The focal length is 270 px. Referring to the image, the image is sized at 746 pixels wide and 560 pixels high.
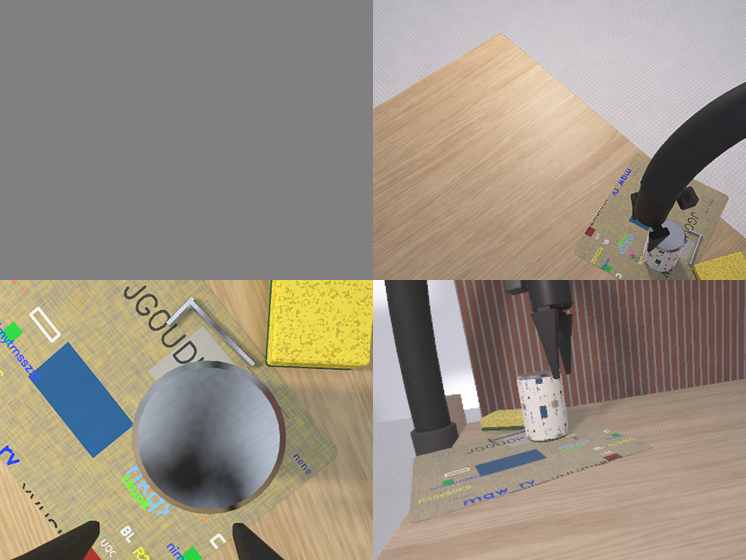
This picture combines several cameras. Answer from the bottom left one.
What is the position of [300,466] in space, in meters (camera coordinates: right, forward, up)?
(0.098, 0.232, -0.040)

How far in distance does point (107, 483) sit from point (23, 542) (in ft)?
0.322

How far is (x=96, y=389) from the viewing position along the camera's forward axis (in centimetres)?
24.1

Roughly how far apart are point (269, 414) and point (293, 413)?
11.9 centimetres

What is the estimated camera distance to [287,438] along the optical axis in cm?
23.2

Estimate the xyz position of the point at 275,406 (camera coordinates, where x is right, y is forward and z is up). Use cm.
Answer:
(4.1, 12.5, 0.6)

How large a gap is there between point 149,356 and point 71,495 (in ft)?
0.471

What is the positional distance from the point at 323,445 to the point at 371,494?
59 mm

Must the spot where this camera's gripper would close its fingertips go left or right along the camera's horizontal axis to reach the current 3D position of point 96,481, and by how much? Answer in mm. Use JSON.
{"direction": "left", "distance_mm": 71}

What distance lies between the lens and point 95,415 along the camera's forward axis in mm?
242

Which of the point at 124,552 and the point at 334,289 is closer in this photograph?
the point at 334,289

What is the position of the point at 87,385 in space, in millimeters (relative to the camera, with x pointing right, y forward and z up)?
(-88, 241, 31)

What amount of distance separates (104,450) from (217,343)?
13.7 centimetres

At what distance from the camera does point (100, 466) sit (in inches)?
9.56

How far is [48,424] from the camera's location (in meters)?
0.245

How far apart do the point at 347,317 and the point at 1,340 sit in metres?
0.290

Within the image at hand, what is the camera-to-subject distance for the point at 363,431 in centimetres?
22.8

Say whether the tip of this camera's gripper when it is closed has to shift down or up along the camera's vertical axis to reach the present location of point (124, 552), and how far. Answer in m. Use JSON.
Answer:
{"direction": "down", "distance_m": 0.064}

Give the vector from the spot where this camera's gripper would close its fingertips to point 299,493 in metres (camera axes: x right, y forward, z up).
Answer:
(0.108, 0.097, -0.008)

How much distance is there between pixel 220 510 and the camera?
12.8cm

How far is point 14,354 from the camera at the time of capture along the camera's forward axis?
24.4 cm

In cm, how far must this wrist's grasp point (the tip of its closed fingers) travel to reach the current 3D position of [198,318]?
17.3

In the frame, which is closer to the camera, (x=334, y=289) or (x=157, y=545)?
(x=334, y=289)

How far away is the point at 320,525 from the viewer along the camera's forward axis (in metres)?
0.234
